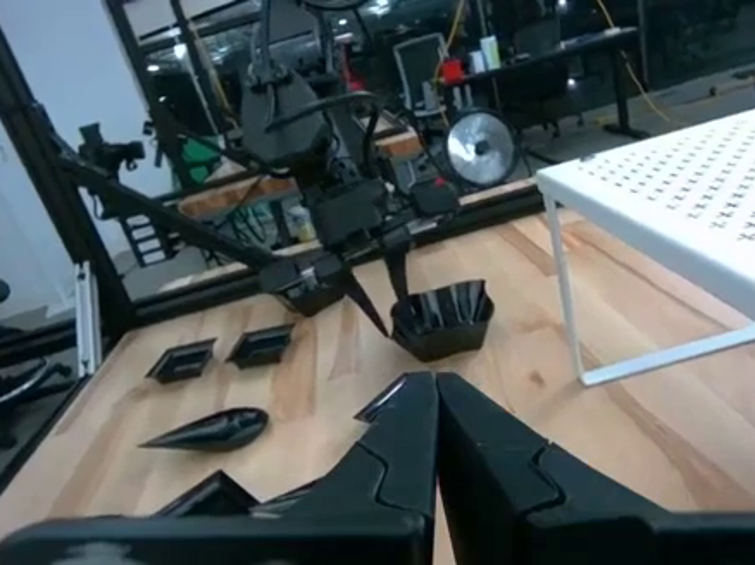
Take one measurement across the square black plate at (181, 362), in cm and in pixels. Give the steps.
Physical span ≈ 6.5 cm
Edge pixels: (151, 369), (213, 355)
Apparent span = sqrt((213 - 151)^2 + (369 - 355)^2) = 64 px
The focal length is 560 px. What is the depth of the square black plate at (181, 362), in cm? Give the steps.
Distance = focal length * physical span / apparent span = 560 * 6.5 / 64 = 56.9 cm
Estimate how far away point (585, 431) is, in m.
0.353
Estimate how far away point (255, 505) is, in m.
0.358
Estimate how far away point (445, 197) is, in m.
0.481
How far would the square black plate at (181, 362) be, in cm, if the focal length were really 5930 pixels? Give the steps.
Distance = focal length * physical span / apparent span = 5930 * 6.5 / 64 = 602.3 cm
